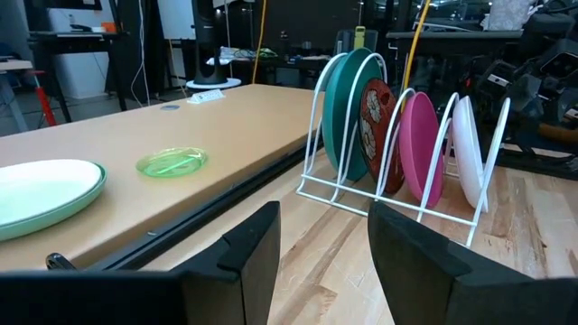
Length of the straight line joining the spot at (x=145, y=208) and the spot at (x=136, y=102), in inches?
It comes to 150.0 inches.
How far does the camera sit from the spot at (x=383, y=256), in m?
Looks like 0.090 meters.
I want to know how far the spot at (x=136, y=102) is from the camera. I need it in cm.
377.3 centimeters from the camera.
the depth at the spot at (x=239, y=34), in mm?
I'd say 3436 millimeters.
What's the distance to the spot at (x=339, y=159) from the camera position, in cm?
I'd say 53.6 centimeters.
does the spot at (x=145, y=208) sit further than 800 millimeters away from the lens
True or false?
False
